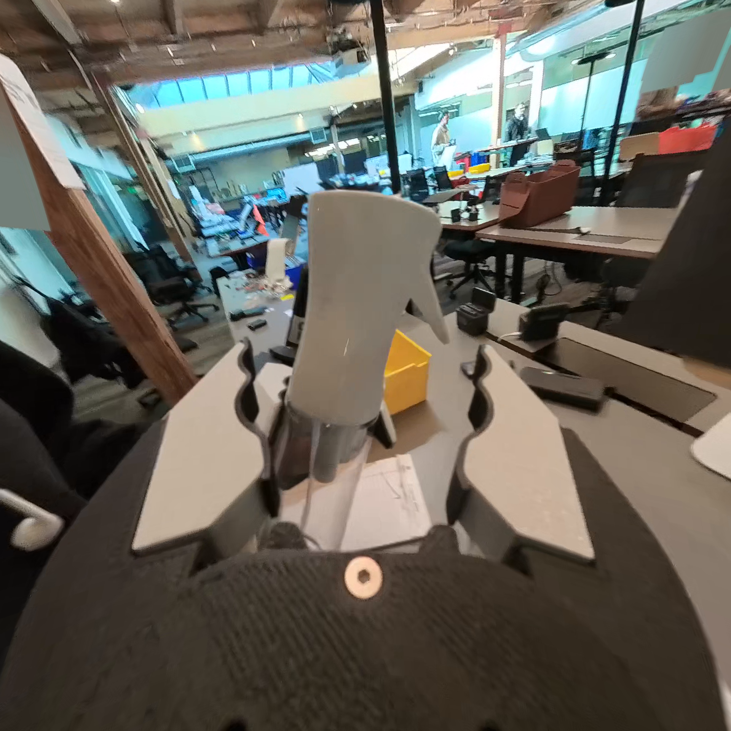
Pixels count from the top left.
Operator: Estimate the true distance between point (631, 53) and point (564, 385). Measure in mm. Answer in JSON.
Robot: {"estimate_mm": 3306}
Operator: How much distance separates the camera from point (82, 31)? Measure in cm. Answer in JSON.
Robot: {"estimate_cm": 394.8}
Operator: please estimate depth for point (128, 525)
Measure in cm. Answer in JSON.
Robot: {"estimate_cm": 6.1}
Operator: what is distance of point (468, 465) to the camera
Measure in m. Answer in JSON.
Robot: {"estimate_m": 0.074}
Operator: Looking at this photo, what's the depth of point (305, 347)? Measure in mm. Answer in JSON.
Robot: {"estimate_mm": 149}
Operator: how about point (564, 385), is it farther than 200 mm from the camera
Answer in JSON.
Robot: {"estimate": true}
